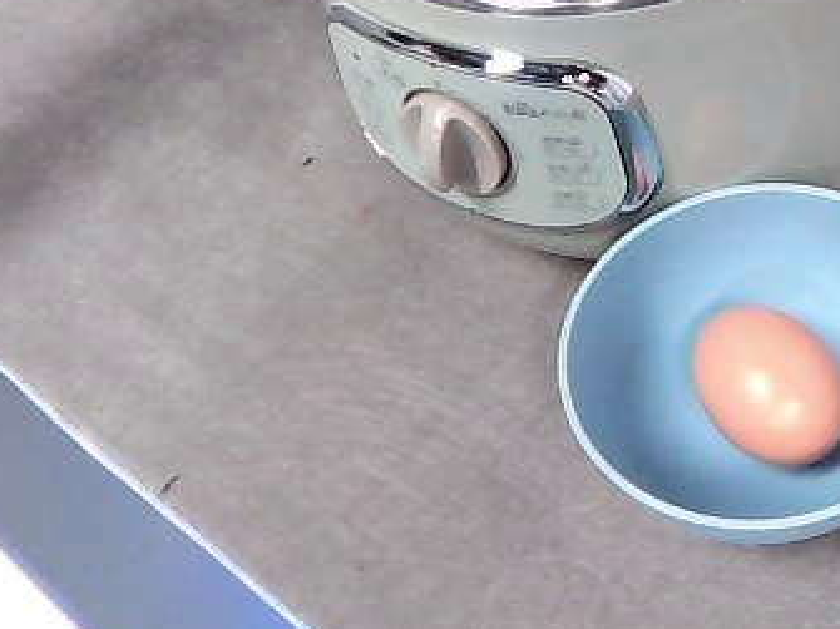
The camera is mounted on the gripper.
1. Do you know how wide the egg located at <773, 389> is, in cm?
5.8 cm
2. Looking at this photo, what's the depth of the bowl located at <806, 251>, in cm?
37.1 cm
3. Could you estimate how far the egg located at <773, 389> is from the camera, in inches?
13.8 in
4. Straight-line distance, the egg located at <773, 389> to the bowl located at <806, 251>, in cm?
5.3 cm
